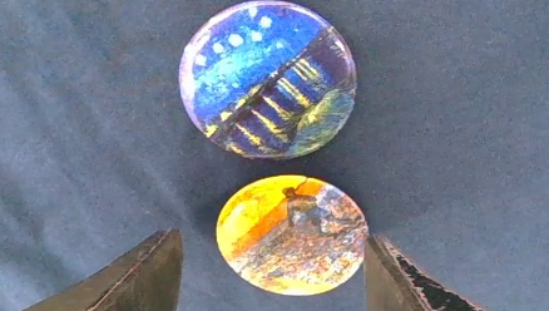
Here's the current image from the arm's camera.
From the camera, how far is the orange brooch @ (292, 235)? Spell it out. fifteen centimetres
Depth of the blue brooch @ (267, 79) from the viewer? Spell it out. thirteen centimetres
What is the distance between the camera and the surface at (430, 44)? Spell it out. thirteen centimetres
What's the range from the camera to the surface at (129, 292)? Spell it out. ten centimetres
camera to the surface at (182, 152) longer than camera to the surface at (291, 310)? no
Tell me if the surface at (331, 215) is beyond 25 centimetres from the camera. no
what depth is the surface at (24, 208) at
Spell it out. sixteen centimetres
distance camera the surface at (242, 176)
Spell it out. fifteen centimetres
